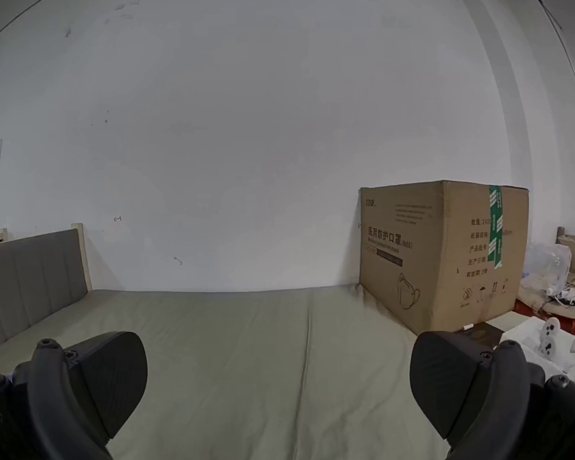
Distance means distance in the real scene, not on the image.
Distance between the spot at pixel (x=394, y=317) and the spot at pixel (x=362, y=110) please
0.995 meters
Depth of the spot at pixel (x=450, y=240) from the viewer?
0.586 meters
Estimate the distance between the camera and the spot at pixel (x=362, y=110).
1.101 meters
Can you tell if the spot at pixel (x=189, y=400) is closer to the camera than the spot at pixel (x=394, y=317)?
yep
What is the depth value of the spot at pixel (x=90, y=251)?
1.015 meters
Estimate how far from the lens the spot at pixel (x=303, y=298) is.
1.031 meters
Depth to the spot at pixel (x=317, y=62), please.
1.041 meters
